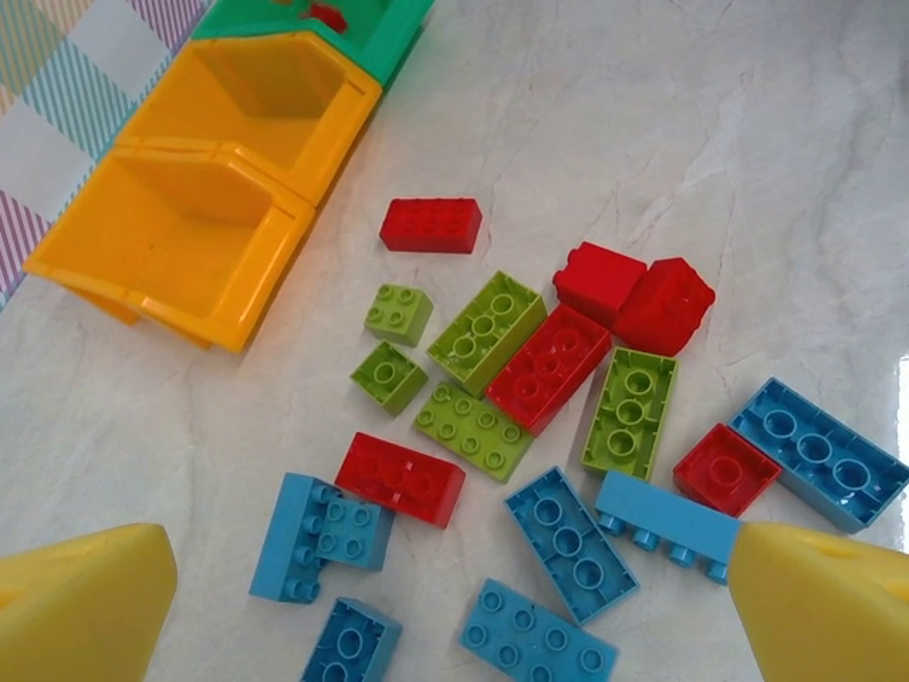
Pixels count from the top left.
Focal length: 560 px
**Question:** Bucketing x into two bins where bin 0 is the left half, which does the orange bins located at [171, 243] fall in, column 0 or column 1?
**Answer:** column 0

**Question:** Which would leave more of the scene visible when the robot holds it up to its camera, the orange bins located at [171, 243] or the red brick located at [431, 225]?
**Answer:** the red brick

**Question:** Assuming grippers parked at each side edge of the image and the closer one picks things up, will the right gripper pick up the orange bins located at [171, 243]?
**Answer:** no

